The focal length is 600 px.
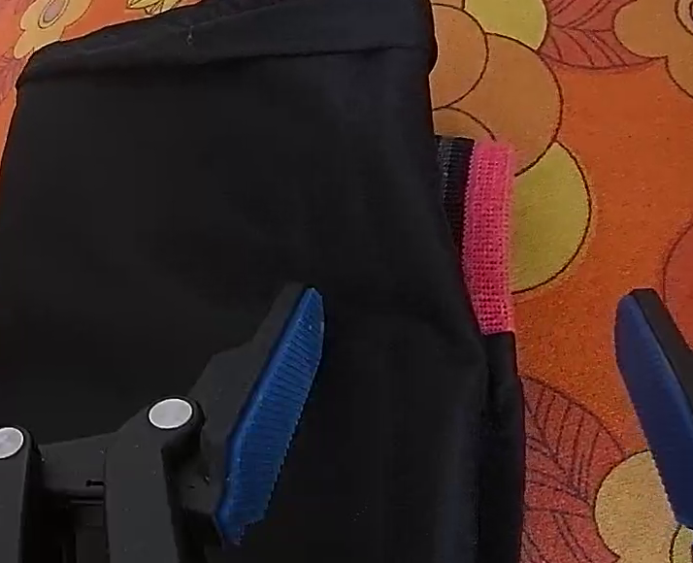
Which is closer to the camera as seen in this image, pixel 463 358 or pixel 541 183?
pixel 463 358

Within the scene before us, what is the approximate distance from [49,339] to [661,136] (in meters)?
0.178

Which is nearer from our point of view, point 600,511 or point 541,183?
point 600,511

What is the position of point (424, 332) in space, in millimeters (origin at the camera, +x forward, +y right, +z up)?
(116, 15, -10)

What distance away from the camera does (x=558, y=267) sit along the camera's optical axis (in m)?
0.146

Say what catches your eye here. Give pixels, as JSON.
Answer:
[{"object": "pink waistband strip", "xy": [490, 241]}]

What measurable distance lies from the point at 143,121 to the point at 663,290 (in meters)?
0.141

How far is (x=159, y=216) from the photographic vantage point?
0.474 ft

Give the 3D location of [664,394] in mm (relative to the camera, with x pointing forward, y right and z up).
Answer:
(84, 48, -20)

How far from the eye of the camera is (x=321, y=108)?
5.03 inches

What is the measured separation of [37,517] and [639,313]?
0.101 meters

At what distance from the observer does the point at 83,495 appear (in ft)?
0.242

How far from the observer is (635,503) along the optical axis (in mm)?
123

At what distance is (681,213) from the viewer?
136 millimetres

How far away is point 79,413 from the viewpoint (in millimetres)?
148

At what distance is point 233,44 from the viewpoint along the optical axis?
138mm

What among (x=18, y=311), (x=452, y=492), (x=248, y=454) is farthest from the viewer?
(x=18, y=311)

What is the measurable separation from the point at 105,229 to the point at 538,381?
0.382 feet
